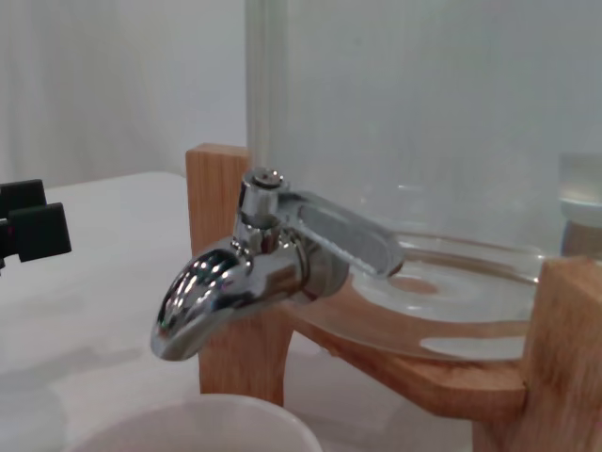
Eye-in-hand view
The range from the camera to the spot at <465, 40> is 215 millimeters.
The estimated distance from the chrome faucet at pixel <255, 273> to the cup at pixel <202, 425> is 56 millimeters.
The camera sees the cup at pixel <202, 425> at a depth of 189 millimeters.
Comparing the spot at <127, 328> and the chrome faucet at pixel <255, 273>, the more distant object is the spot at <127, 328>.
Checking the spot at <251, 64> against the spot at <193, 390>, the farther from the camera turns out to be the spot at <193, 390>.
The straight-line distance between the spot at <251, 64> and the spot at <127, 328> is 246 millimeters.
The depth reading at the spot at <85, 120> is 823 millimeters.
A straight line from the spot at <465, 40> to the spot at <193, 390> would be 238 millimeters long.
